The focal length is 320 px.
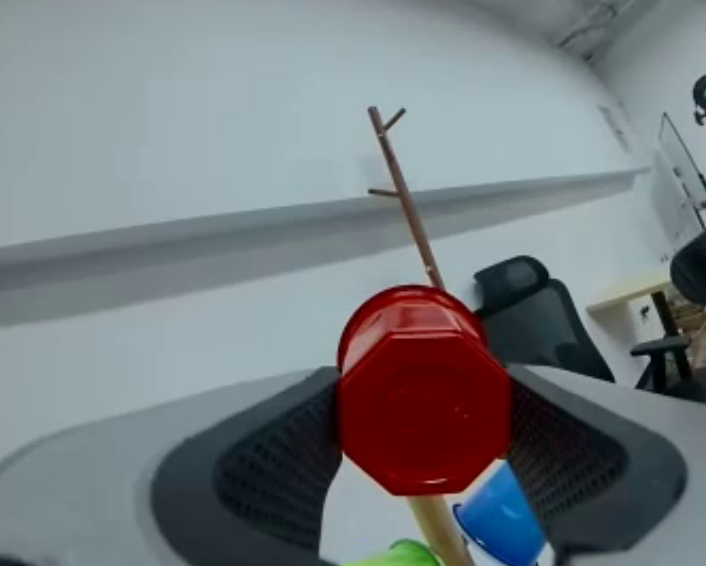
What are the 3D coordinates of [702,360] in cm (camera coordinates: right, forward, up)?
(222.3, 139.3, -66.9)

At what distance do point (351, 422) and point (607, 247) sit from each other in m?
2.399

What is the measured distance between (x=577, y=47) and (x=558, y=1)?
90.9cm

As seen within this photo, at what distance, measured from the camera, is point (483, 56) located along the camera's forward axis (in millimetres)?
1571

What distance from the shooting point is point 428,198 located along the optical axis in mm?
1202

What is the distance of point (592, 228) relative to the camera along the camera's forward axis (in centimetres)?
174.4

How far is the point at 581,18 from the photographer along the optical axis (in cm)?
191.4

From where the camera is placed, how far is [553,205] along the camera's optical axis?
1.633m

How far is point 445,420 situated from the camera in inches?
3.49

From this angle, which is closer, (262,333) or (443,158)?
(262,333)

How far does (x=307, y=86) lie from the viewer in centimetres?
102.8

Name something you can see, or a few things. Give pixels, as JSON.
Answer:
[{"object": "blue cup", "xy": [502, 522]}]

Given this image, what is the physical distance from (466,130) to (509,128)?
369 millimetres

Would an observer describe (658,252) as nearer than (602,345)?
No

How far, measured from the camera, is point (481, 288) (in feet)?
3.939

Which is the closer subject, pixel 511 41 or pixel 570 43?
pixel 511 41

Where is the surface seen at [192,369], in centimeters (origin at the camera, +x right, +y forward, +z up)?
(-42.7, 85.4, -23.7)

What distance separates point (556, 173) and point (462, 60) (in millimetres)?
865
